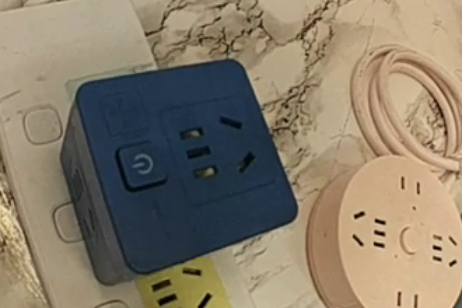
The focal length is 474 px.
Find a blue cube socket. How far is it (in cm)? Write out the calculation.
Location: (189, 193)
Opposite edges: (139, 75), (201, 255)
Size in pixels = √((201 - 139)² + (255 - 75)²) = 190 px
Real size ≈ 5.7 cm
Depth = focal length · real size / size in pixels = 474 · 5.7 / 190 = 14.2 cm
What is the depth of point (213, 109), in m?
0.150
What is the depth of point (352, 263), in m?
0.221
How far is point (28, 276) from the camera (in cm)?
18.8
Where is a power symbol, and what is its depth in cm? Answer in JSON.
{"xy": [139, 167], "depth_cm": 13.1}
